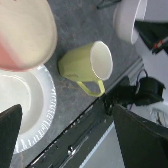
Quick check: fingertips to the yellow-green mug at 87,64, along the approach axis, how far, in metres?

About 0.153 m, forward only.

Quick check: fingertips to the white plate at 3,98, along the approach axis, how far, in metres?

About 0.087 m, forward only.

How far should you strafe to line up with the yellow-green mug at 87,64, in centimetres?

From here, 3.9 cm right.

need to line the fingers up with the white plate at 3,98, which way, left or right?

I'm going with left.

